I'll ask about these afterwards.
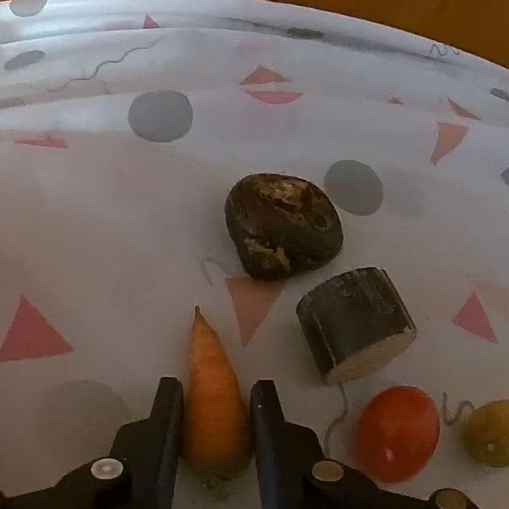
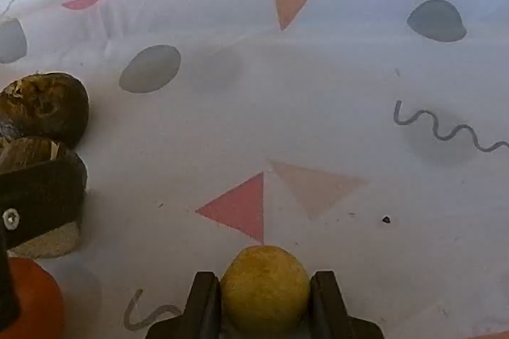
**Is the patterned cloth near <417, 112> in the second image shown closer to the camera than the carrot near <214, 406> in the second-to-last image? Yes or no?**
no

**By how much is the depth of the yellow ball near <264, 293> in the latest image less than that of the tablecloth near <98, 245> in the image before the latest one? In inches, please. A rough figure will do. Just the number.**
2

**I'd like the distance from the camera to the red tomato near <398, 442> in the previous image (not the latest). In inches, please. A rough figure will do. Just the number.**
4

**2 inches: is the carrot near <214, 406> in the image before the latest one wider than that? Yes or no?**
no

